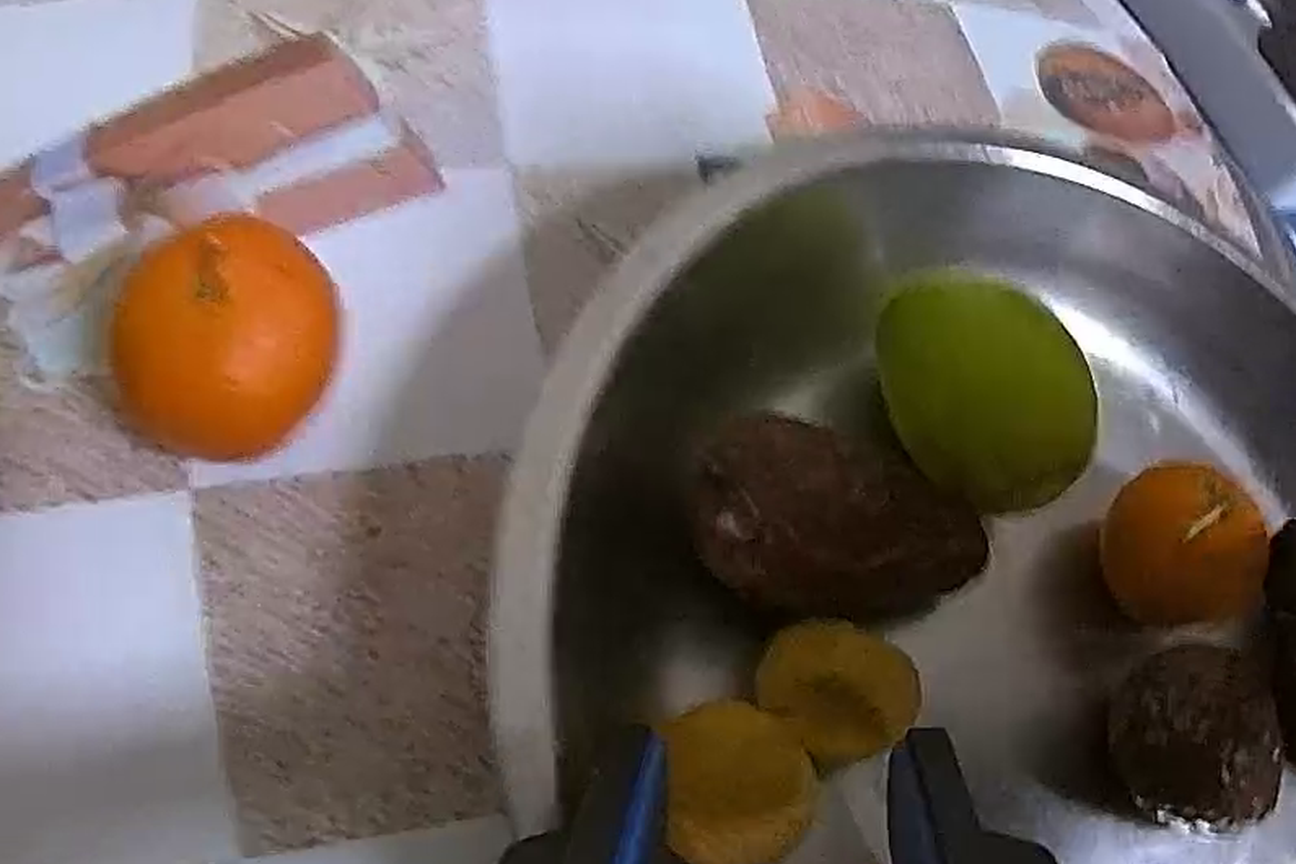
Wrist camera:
### Dragging the mouse pointer from the small yellow fruit seen at (834, 685) to the orange seen at (228, 326) in this image, which way would it move, left or right?
left

### To approach the green fruit seen at (989, 384) from the side away from the orange seen at (228, 326), do I come in from the right or left, in the camera view?
right

### If the photo were flipped horizontally, which side would the green fruit seen at (989, 384) be on, right or left?
left

